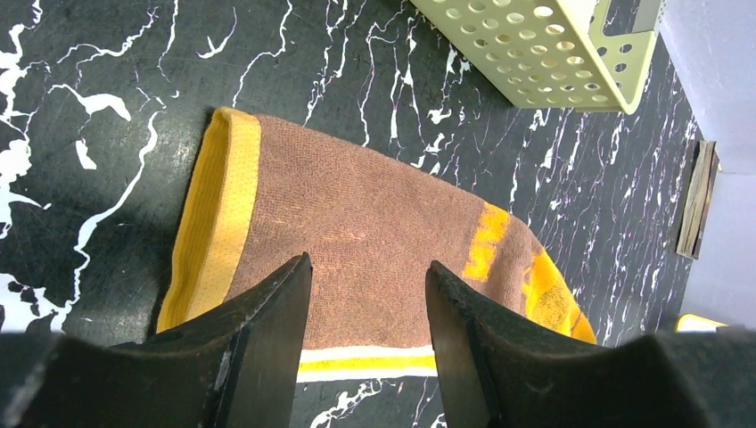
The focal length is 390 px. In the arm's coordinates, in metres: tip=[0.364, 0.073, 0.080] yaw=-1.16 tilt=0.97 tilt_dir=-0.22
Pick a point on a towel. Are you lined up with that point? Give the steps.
Towel: pixel (295, 192)
Spot straight below the gripper: (292, 242)
Error right in the picture: about 0.001 m
Error up in the picture: about 0.025 m
Picture right, in the arm's axes = (cos(yaw), sin(yaw)) = (cos(-1.16), sin(-1.16)) = (0.399, -0.917)
Picture up, in the arm's axes = (-sin(yaw), cos(yaw)) = (0.917, 0.399)
Move = error right * picture right + error up * picture up = 0.001 * (0.399, -0.917) + 0.025 * (0.917, 0.399) = (0.023, 0.009) m
Goal = tip + move = (0.364, 0.073) + (0.023, 0.009) = (0.387, 0.082) m
Length of the move = sqrt(0.023^2 + 0.009^2) = 0.025 m
Lined up (within 0.02 m)? 0.025 >= 0.02, so no
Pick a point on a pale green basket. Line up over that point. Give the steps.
Pale green basket: pixel (554, 64)
Spot straight below the gripper: (292, 242)
Error right in the picture: about 0.148 m
Error up in the picture: about 0.098 m
Picture right, in the arm's axes = (cos(yaw), sin(yaw)) = (cos(-1.16), sin(-1.16)) = (0.399, -0.917)
Picture up, in the arm's axes = (-sin(yaw), cos(yaw)) = (0.917, 0.399)
Move = error right * picture right + error up * picture up = 0.148 * (0.399, -0.917) + 0.098 * (0.917, 0.399) = (0.149, -0.097) m
Goal = tip + move = (0.364, 0.073) + (0.149, -0.097) = (0.513, -0.024) m
Length of the move = sqrt(0.149^2 + (-0.097)^2) = 0.178 m
Lined up before moving (within 0.02 m)? 0.178 >= 0.02, so no
